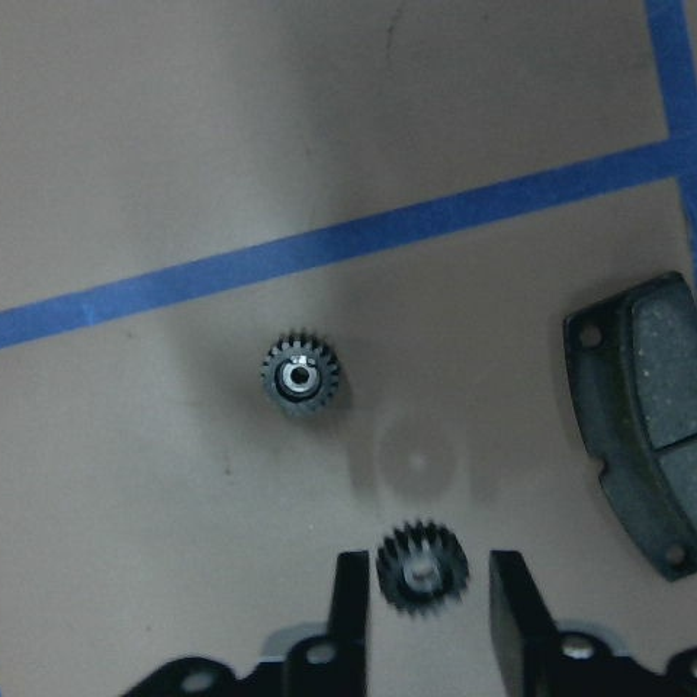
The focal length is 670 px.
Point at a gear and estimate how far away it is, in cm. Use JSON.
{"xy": [423, 569], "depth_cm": 14.8}
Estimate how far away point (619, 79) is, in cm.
17.9
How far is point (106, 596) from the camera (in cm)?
20.3
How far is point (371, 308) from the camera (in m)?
0.189
